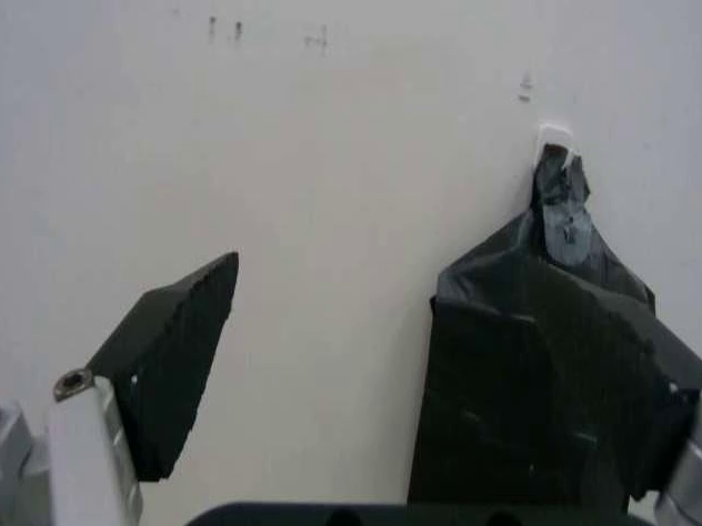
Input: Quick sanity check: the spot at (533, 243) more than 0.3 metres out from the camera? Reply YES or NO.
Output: YES
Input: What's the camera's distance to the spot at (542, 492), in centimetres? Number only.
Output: 48.0
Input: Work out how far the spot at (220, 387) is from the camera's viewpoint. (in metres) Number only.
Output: 0.471
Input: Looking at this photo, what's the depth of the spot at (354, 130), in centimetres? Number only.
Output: 46.2
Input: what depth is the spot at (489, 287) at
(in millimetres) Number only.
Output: 466
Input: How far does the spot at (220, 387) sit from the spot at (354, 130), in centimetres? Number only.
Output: 30.7
